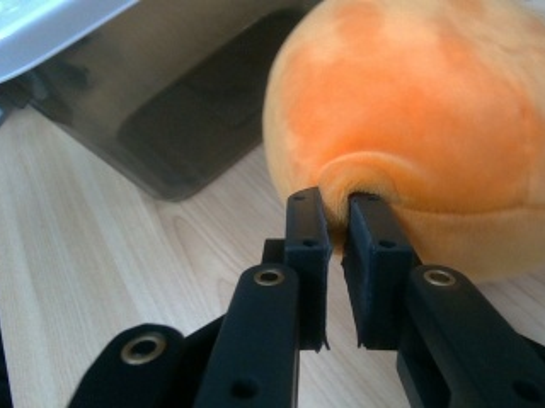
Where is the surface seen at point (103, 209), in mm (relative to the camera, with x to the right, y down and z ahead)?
(-119, 4, 268)

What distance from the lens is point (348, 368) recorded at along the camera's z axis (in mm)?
162

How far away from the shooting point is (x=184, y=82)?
19.1 cm

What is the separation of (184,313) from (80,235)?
0.359 feet

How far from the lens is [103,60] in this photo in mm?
157

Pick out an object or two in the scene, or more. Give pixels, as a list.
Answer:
- orange fabric (455,119)

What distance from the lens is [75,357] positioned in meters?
0.21

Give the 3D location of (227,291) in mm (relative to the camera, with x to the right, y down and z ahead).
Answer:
(-24, 47, 201)

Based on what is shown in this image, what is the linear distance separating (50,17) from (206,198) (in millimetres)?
132

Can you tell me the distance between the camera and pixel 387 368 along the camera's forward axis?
15.6cm

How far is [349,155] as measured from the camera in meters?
0.11

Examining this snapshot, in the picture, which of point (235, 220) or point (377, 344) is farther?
point (235, 220)

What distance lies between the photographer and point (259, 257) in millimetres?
206

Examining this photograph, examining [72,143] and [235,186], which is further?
[72,143]

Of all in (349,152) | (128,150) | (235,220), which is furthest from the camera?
(235,220)

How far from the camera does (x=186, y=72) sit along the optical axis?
18.8cm

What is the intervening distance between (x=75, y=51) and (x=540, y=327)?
21.8 centimetres

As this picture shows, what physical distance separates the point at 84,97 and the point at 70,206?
0.14 metres
